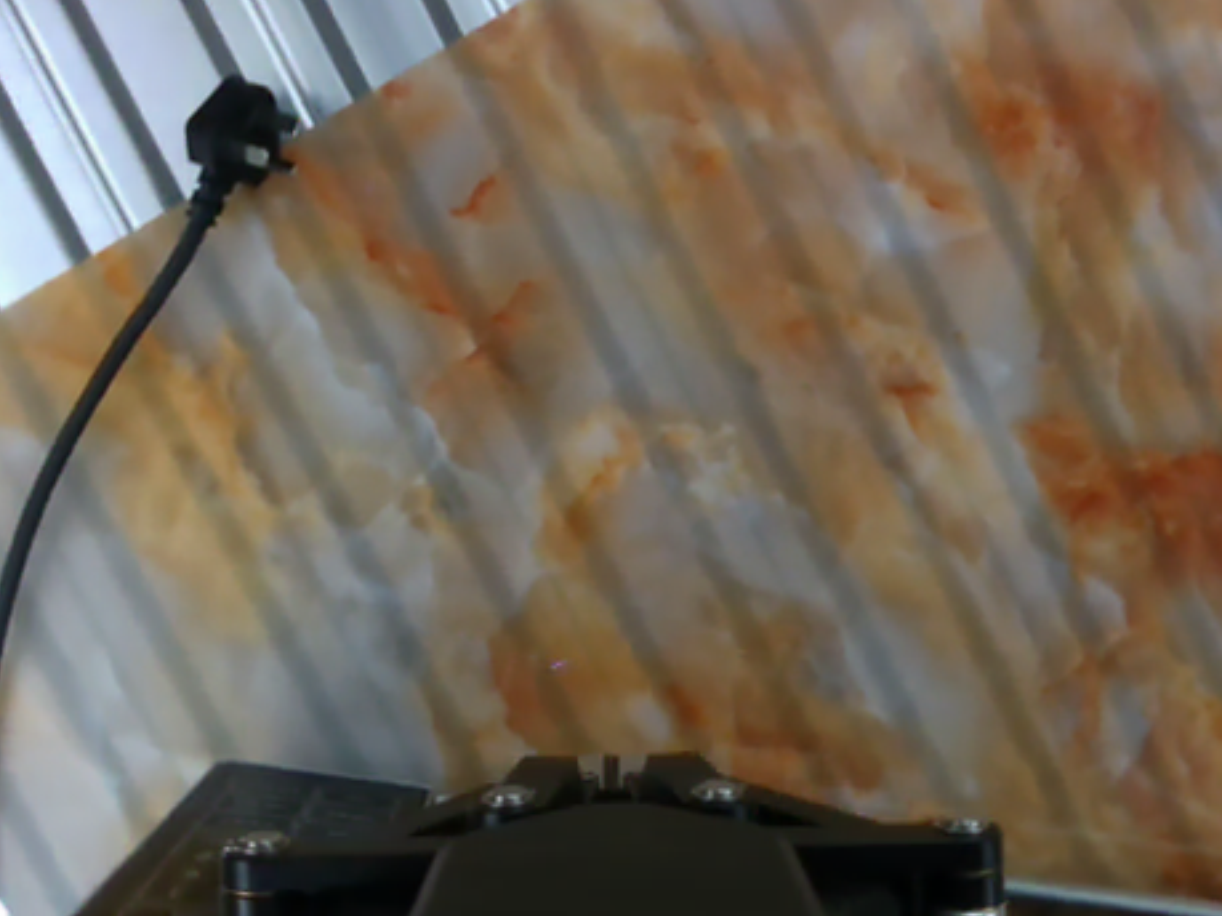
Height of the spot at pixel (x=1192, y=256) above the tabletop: 0 millimeters
